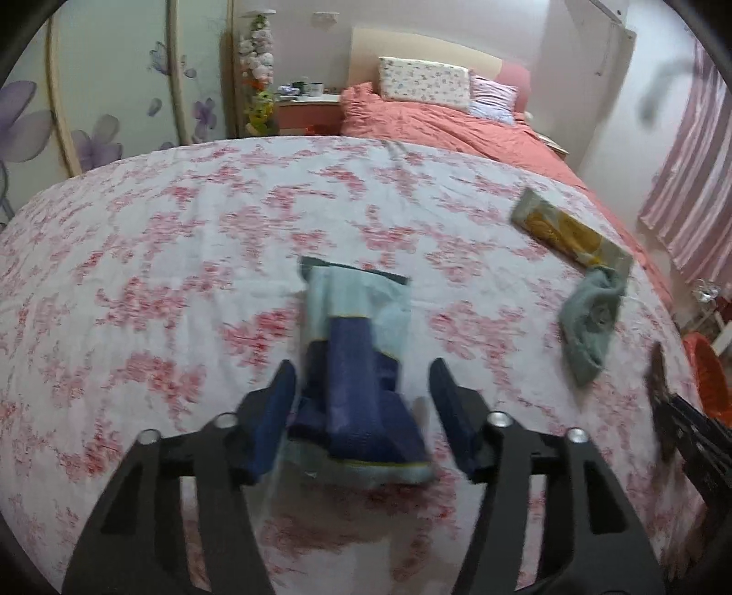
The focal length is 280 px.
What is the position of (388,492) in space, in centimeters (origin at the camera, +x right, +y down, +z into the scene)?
(1.0, 7.9, 9.5)

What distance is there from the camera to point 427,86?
146.1cm

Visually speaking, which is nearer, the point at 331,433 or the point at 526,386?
the point at 331,433

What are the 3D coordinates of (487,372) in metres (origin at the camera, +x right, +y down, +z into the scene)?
(0.065, 0.039, 0.135)

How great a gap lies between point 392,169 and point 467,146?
1129 mm

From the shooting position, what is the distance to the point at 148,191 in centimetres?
21.4

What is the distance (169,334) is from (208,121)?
185.5 cm

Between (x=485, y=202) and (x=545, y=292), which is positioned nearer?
(x=545, y=292)

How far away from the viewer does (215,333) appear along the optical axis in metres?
0.131

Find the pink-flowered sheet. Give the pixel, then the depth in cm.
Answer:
(160, 275), 15.0 cm

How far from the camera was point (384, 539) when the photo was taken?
0.266 feet

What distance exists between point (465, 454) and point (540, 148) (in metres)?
2.022

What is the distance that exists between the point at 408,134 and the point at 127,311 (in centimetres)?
123.8

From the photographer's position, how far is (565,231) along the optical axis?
0.686 ft

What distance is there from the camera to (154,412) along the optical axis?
0.099 meters

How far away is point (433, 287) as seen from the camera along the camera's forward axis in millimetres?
167

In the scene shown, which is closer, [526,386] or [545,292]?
[526,386]

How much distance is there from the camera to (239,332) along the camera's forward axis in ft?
0.438
